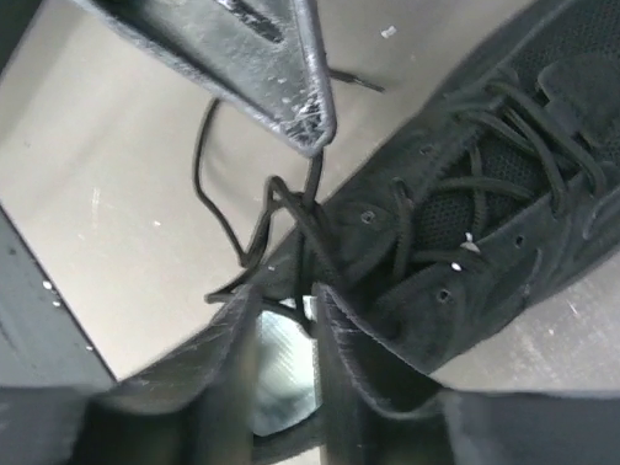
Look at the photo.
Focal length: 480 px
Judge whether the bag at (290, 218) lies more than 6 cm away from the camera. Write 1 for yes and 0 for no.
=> I don't see any bag in this image.
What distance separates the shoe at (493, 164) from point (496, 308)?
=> Close to 5.1 cm.
